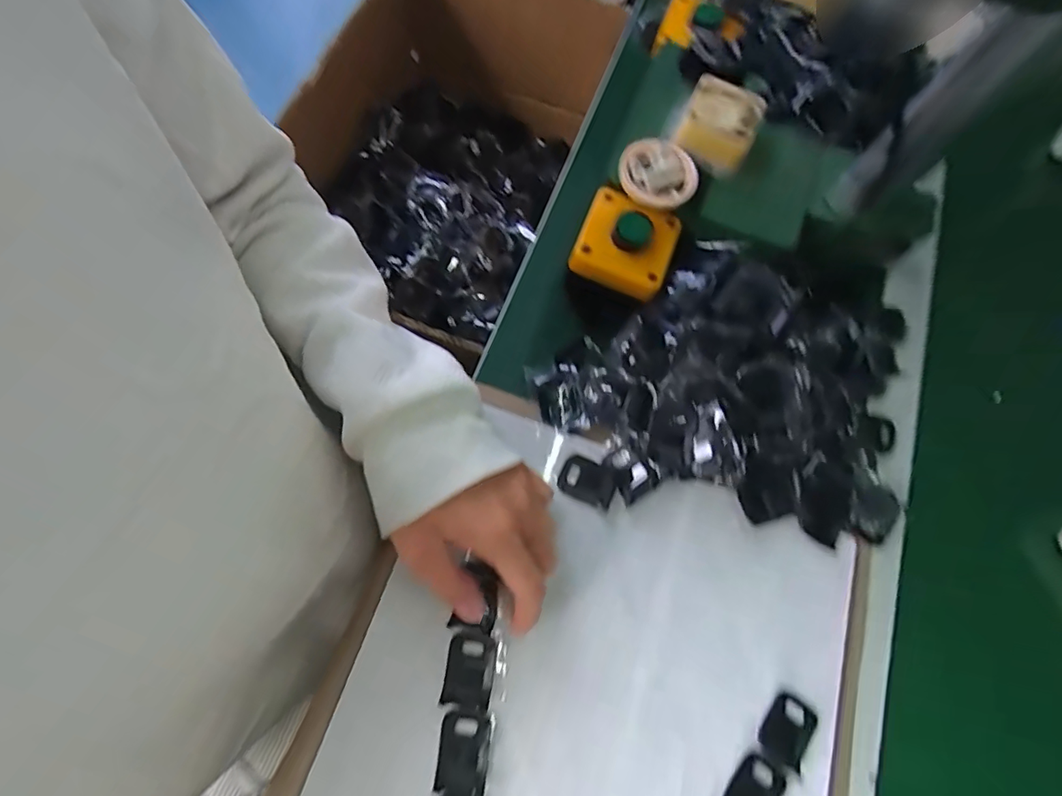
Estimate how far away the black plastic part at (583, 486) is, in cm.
35.0
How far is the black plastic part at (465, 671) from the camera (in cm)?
30.6
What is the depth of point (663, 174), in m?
0.367
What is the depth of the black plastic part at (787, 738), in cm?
31.3
